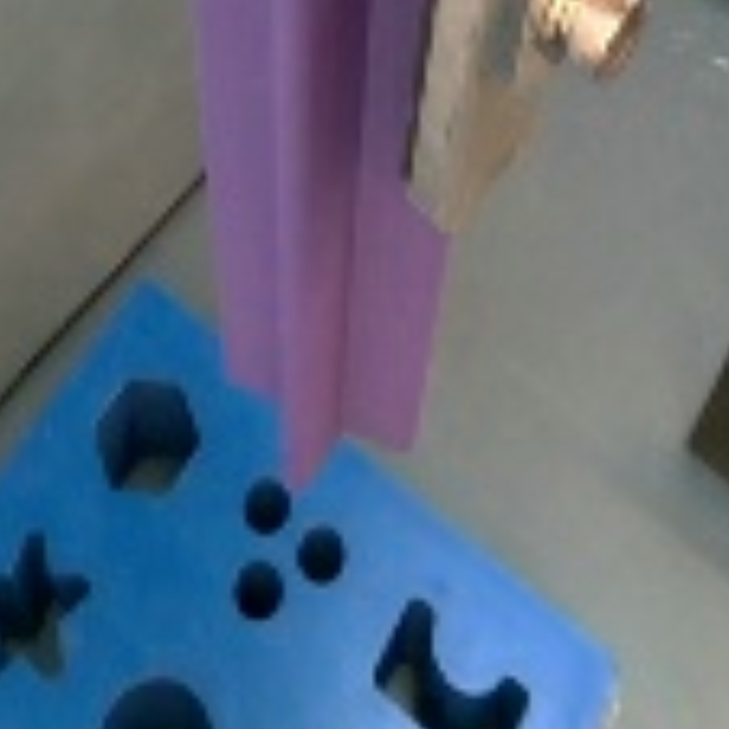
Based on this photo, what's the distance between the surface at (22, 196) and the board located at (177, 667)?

Around 191 mm

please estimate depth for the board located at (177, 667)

Around 374 mm

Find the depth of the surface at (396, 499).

Around 407 mm

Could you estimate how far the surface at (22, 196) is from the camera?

Around 462 mm

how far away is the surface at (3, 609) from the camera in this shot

Around 399 mm

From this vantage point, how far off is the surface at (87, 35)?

Around 476 mm

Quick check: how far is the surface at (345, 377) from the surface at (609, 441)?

Around 296 mm

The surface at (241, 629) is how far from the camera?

Around 381 mm

